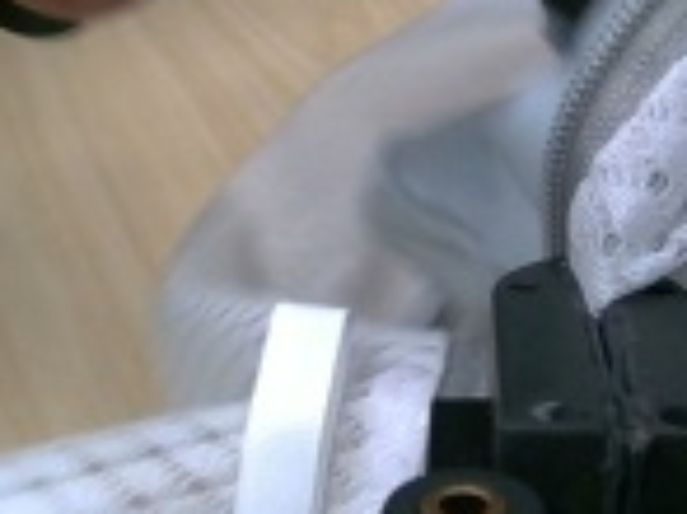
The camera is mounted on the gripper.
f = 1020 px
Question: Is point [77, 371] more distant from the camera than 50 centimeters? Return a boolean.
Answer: False

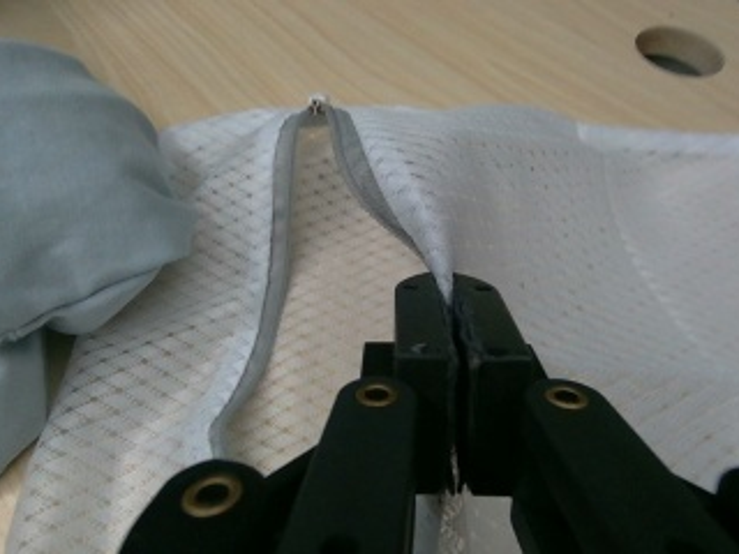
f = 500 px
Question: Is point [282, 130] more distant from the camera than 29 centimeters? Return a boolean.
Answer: False

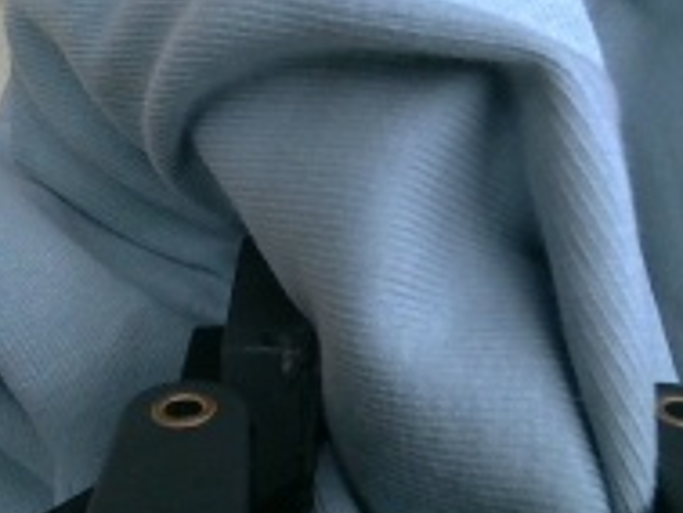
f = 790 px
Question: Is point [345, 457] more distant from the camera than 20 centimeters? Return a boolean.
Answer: False

